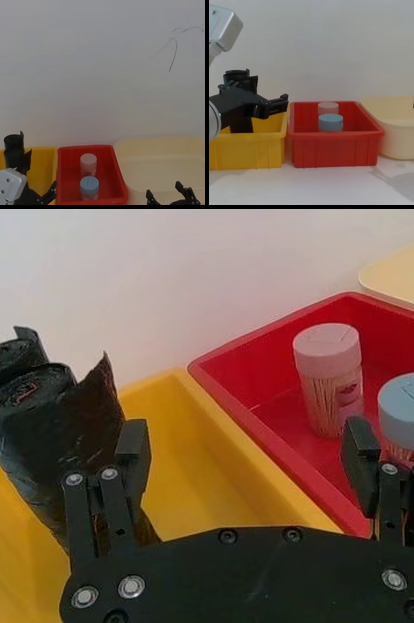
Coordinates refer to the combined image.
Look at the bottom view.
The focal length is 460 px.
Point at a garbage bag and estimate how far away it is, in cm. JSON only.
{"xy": [39, 425], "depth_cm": 18.7}
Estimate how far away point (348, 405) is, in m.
0.350
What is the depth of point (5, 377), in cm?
23.0
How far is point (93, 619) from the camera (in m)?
0.093
